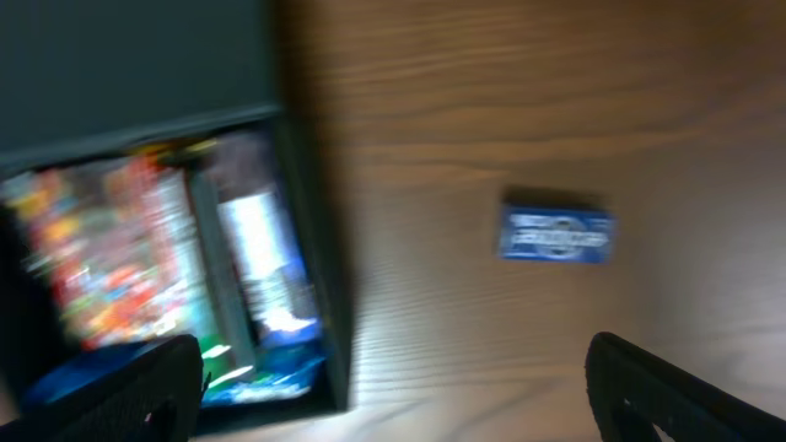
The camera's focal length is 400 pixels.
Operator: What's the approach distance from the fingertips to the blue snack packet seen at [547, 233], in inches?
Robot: 7.0 in
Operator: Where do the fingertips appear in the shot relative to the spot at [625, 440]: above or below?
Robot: above
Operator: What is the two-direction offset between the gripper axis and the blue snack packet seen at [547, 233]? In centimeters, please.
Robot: 10.9 cm right, 5.4 cm down
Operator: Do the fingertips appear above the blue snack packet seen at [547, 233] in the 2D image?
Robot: no
